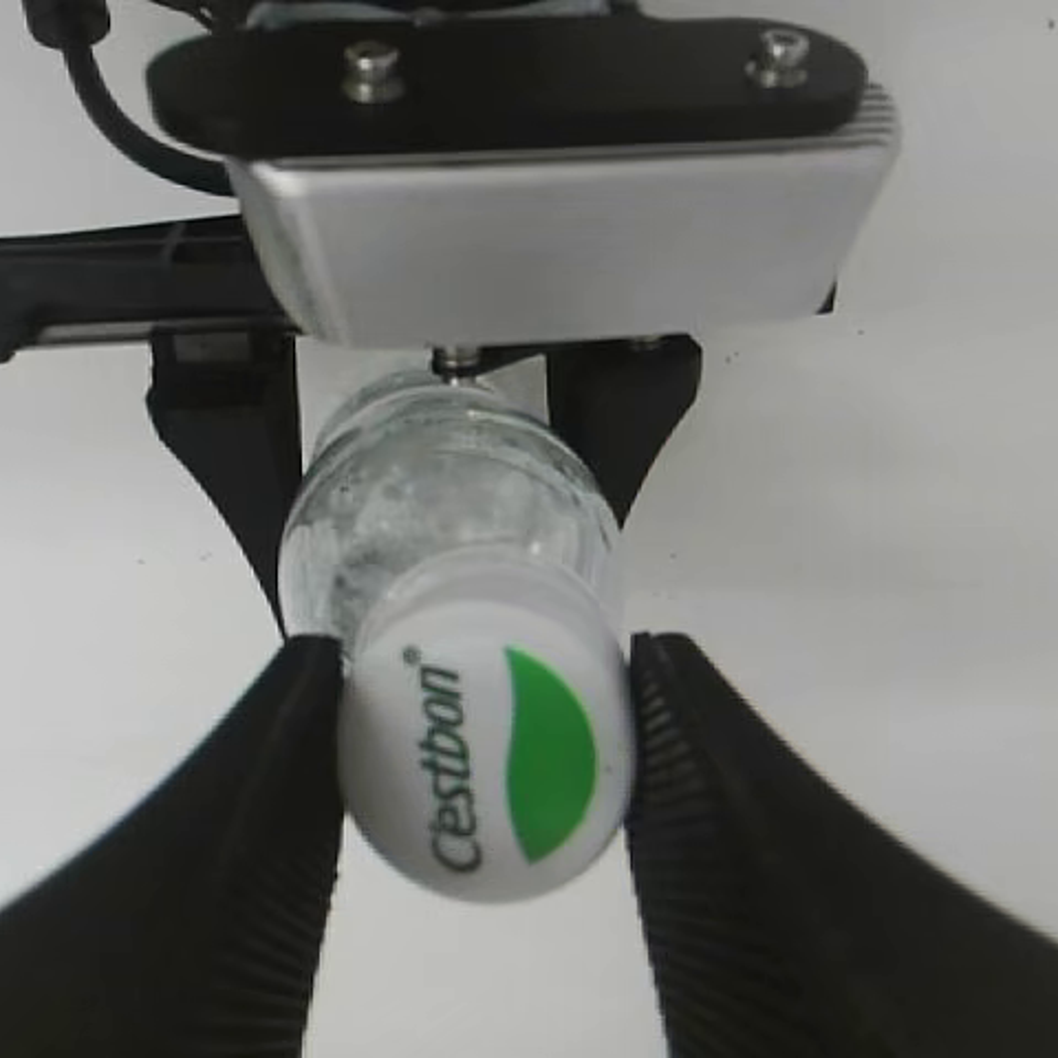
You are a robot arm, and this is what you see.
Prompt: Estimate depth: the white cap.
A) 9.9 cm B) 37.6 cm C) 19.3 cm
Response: A)

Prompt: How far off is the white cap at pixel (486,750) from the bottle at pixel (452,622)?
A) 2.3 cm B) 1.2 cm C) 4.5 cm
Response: B)

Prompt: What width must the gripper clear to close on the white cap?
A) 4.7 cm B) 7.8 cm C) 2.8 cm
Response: C)

